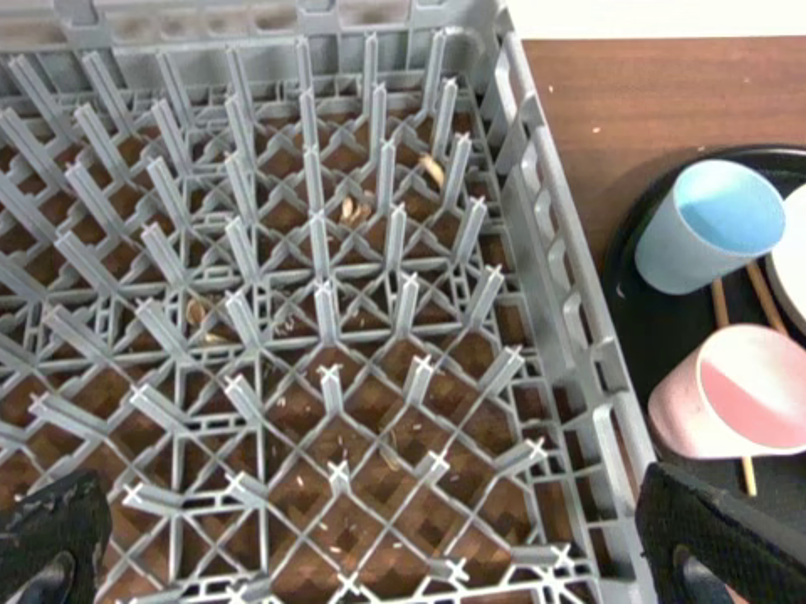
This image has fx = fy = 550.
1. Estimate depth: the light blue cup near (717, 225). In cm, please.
Maybe 39.4 cm.
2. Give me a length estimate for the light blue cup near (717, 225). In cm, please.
10.0 cm.
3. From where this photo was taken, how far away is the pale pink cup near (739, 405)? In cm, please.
34.2 cm, roughly.
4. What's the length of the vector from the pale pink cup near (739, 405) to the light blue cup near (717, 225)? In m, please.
Best guess: 0.133 m.
